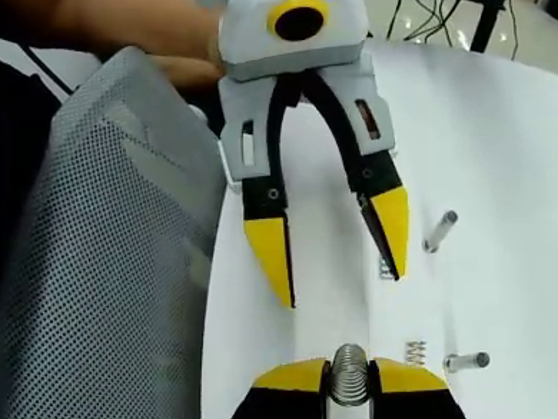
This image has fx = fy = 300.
<question>Which is farther out, the point at (439, 168) or the point at (102, 226)?
(A) the point at (102, 226) (B) the point at (439, 168)</question>
<answer>(B) the point at (439, 168)</answer>
<question>How far does the point at (398, 329) lie from the point of view of this shot?
(A) 61.0 centimeters (B) 101.4 centimeters (C) 36.7 centimeters (D) 22.1 centimeters</question>
<answer>(D) 22.1 centimeters</answer>
<question>How far from the point at (155, 107) is the point at (349, 208)?
(A) 21.3 centimeters (B) 86.3 centimeters (C) 173.6 centimeters (D) 42.8 centimeters</question>
<answer>(A) 21.3 centimeters</answer>
<question>Guess how far the point at (302, 378) is from the lens.
(A) 12.6 centimeters (B) 9.0 centimeters</question>
<answer>(B) 9.0 centimeters</answer>
